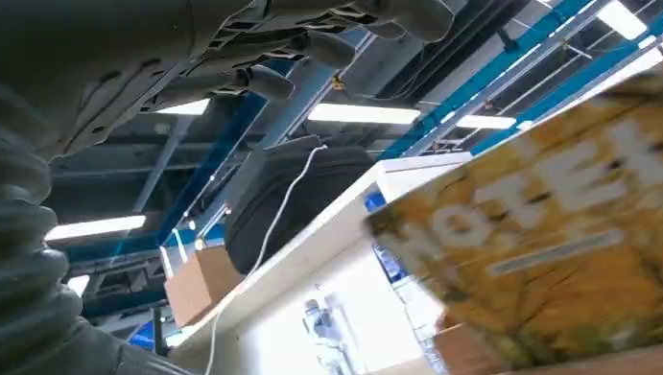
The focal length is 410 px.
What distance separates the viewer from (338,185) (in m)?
0.629

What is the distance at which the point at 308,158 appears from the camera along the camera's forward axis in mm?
631

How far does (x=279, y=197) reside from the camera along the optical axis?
0.621 metres

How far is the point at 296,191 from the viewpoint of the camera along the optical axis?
616 mm

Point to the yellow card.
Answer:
[577, 247]
